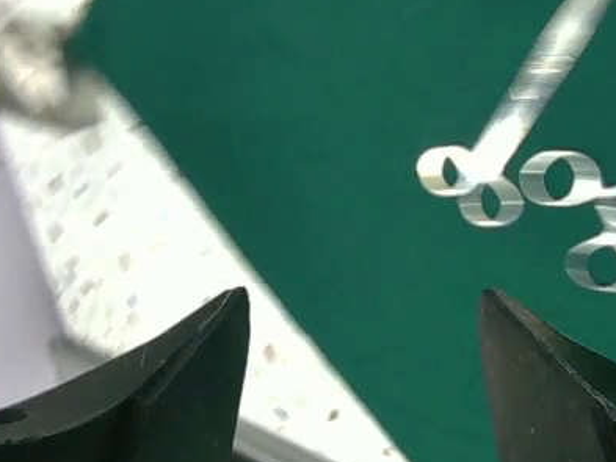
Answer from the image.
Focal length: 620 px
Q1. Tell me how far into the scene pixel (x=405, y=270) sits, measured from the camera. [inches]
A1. About 14.8 in.

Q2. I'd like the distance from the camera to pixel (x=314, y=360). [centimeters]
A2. About 47.4 cm.

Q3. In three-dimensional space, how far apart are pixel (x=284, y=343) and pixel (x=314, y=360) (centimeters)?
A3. ~3.0 cm

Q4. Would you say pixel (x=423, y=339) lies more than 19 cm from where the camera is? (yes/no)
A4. yes

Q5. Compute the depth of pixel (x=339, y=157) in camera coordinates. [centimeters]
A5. It's 37.6 cm away.

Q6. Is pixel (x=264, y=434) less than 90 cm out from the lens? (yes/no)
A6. yes

